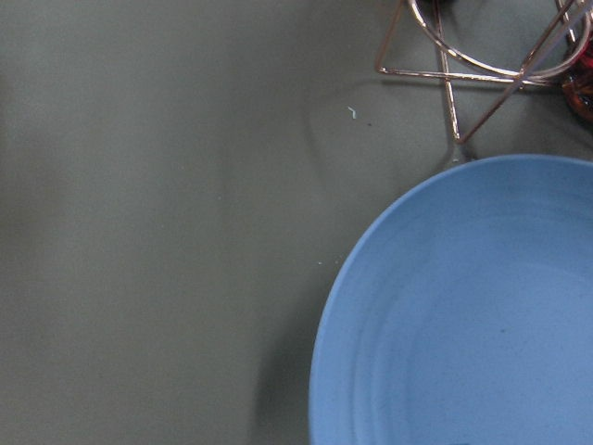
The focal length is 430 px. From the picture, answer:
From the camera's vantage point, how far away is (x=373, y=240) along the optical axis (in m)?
0.189

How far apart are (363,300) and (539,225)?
11.0 centimetres

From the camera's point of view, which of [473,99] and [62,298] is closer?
[62,298]

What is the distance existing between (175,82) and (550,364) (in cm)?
23.6

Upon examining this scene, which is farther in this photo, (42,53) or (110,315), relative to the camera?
(42,53)

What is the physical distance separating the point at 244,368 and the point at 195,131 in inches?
4.79

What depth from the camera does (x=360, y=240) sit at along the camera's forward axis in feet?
0.611

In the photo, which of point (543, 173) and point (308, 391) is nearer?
point (308, 391)

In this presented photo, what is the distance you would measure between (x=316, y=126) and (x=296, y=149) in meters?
0.018

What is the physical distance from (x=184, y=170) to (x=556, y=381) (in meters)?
0.204

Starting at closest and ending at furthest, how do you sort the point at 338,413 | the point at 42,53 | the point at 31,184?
1. the point at 338,413
2. the point at 31,184
3. the point at 42,53

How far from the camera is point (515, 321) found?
0.680 feet

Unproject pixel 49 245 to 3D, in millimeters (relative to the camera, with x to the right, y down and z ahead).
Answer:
(-114, 9, 199)

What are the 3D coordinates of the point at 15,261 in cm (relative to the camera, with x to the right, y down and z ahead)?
(-12.8, 1.7, 19.5)

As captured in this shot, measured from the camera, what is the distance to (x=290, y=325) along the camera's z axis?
0.198m

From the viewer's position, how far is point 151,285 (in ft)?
0.648

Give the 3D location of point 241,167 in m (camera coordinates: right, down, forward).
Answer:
(-0.029, -0.030, 0.221)

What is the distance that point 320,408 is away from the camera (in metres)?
0.165

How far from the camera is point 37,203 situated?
0.205 meters

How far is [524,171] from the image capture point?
0.688 ft

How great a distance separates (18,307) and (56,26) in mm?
156

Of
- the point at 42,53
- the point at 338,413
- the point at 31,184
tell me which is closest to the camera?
the point at 338,413

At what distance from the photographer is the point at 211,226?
210 mm
